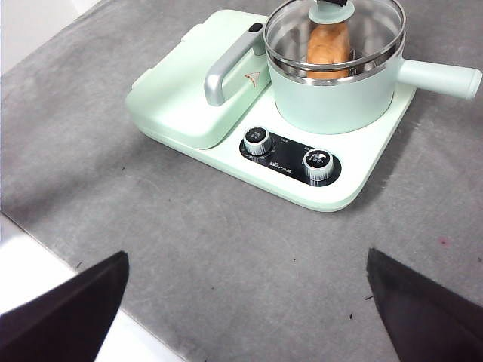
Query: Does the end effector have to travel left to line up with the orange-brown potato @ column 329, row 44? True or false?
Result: False
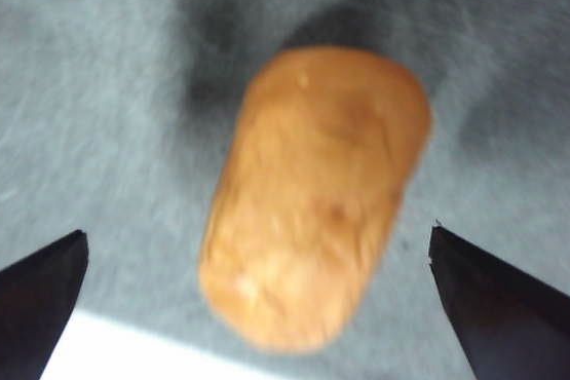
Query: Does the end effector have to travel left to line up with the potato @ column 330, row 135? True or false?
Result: False
